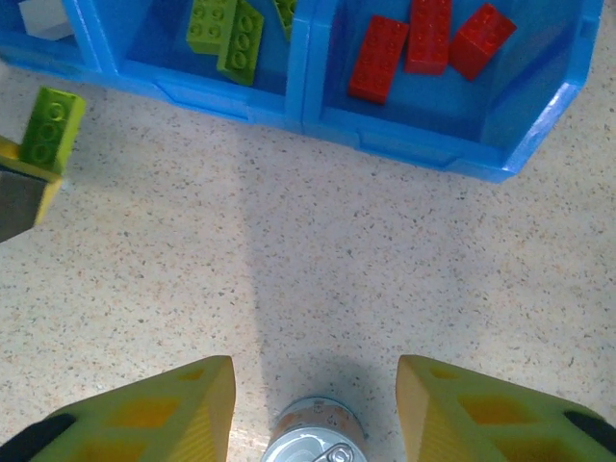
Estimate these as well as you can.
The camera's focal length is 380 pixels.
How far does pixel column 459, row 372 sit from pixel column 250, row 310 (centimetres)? 24.4
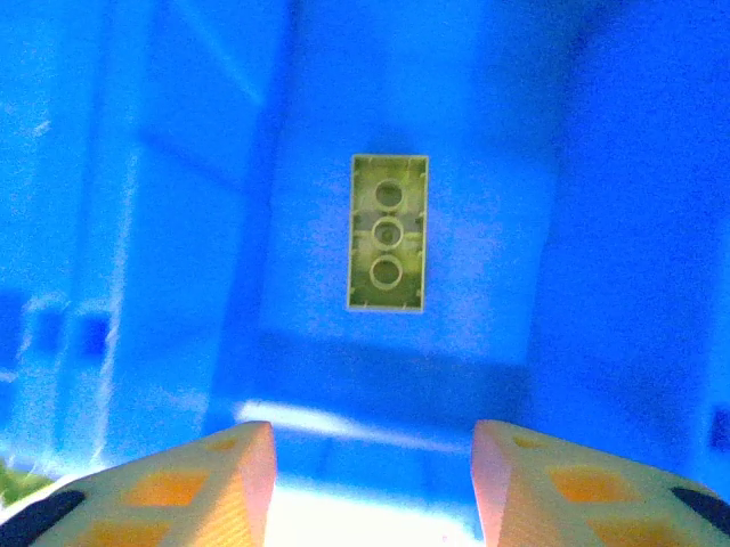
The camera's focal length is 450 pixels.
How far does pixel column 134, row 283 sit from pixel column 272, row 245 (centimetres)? 10.0
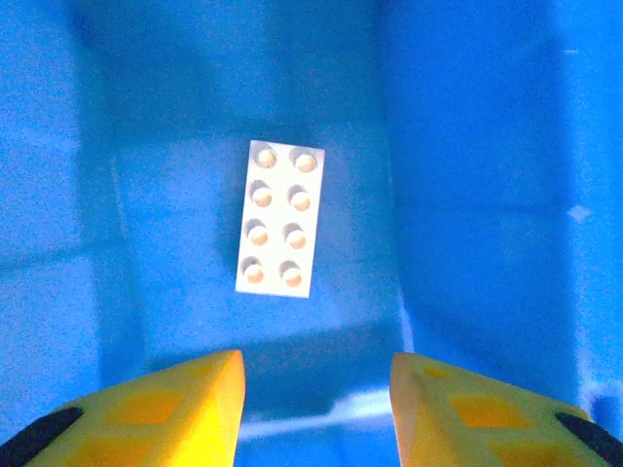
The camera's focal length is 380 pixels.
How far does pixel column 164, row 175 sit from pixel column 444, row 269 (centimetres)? 12.6
